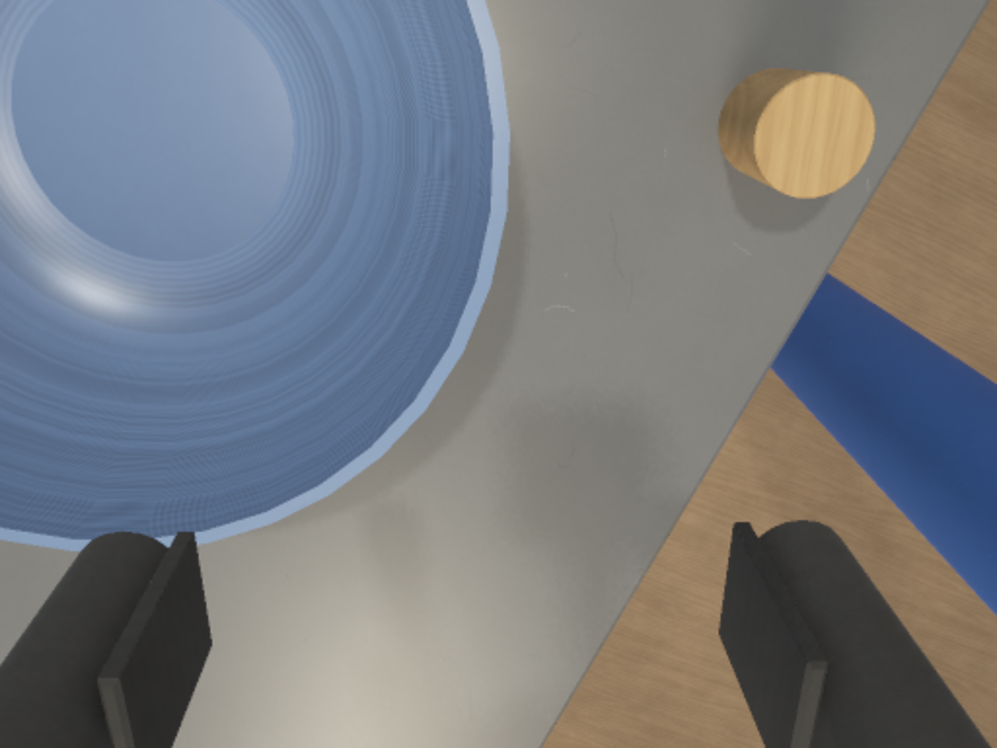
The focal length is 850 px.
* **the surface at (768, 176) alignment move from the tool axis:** Right 6.7 cm, up 2.8 cm
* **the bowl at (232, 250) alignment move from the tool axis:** Left 5.9 cm, up 0.6 cm
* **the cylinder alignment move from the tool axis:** Right 7.3 cm, up 3.7 cm
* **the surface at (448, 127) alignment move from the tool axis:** Left 0.3 cm, up 3.9 cm
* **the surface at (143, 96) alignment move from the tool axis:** Left 7.5 cm, up 4.3 cm
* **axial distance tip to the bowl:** 13.0 cm
